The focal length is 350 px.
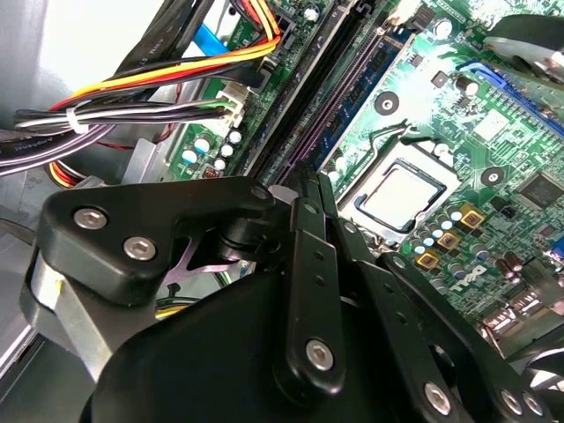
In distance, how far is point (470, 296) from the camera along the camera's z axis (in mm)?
240

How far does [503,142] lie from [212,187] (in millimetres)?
157

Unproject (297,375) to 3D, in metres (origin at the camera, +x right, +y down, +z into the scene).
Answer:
(0.003, 0.029, 0.060)

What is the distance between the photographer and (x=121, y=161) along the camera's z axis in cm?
20.9

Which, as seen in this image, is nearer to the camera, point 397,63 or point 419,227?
point 397,63

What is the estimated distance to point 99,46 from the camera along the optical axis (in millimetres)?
180

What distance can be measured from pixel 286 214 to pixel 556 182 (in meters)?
0.164

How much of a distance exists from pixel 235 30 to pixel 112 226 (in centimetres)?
12.3

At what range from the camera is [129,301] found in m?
0.073

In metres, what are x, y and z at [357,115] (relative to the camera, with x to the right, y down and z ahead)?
(0.038, -0.046, 0.174)

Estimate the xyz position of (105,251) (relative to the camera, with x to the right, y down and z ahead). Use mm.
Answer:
(-35, 9, 70)

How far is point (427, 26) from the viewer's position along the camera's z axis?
0.501 feet

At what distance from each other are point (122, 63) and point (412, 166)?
14.3cm

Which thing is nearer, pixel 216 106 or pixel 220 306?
pixel 220 306

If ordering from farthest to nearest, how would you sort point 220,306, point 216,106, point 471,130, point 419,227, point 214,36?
point 419,227 > point 471,130 > point 216,106 > point 214,36 > point 220,306

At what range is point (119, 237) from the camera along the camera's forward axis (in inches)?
2.93

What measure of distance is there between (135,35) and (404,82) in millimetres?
136

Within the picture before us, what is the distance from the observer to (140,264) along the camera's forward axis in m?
0.071

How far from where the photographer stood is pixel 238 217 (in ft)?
0.361

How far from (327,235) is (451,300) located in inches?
6.40

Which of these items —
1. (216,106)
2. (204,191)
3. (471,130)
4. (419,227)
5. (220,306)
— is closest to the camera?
(220,306)

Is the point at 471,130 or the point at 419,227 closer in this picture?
the point at 471,130

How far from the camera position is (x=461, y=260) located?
223mm
